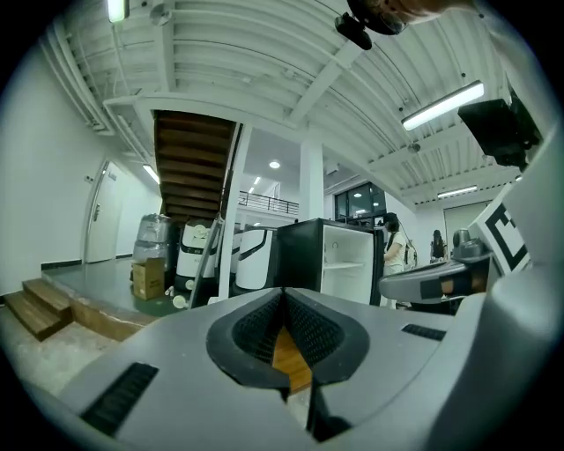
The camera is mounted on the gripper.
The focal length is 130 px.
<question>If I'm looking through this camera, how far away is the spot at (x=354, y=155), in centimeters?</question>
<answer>271.2</answer>
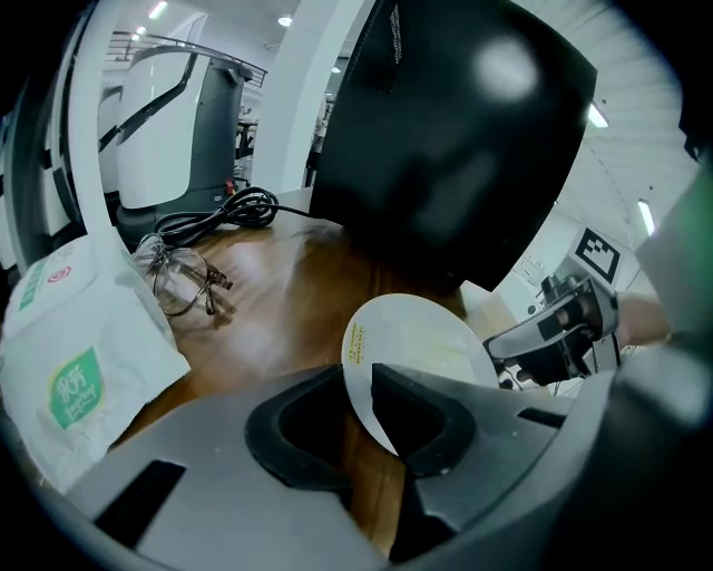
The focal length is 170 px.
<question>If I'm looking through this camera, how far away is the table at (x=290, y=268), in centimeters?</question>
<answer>19.9</answer>
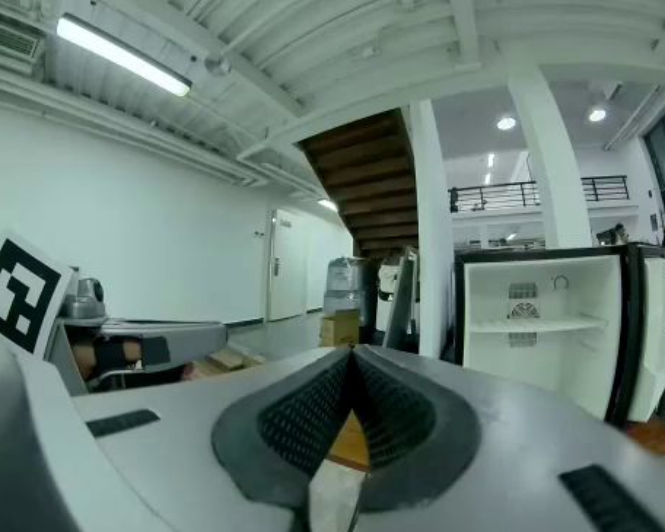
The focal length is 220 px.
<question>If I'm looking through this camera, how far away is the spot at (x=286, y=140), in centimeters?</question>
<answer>269.7</answer>
